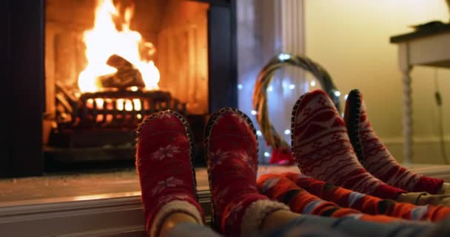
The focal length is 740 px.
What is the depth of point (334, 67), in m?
4.816
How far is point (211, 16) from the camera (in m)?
4.085
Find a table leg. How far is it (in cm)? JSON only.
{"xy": [407, 116], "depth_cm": 447.4}
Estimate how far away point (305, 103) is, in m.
3.165
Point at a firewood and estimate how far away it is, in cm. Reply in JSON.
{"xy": [121, 75], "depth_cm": 398.1}
